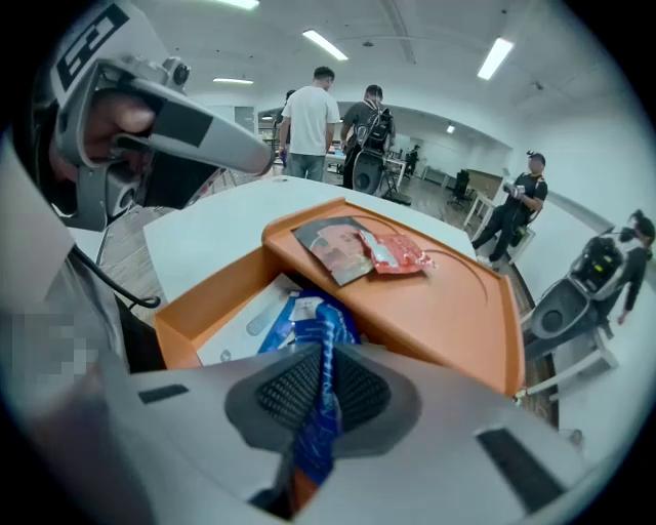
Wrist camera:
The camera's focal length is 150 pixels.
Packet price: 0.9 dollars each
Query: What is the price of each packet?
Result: Each packet costs 0.9 dollars.
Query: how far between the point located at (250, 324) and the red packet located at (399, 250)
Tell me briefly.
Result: Roughly 153 millimetres in a straight line.
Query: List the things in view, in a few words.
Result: Orange box, packets, white table, grippers, people, ceiling lights
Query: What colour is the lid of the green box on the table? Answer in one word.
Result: Orange
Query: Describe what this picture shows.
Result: A gripper holds a blue packet over an open orange box on a white table, with several people standing in a bright room behind it.
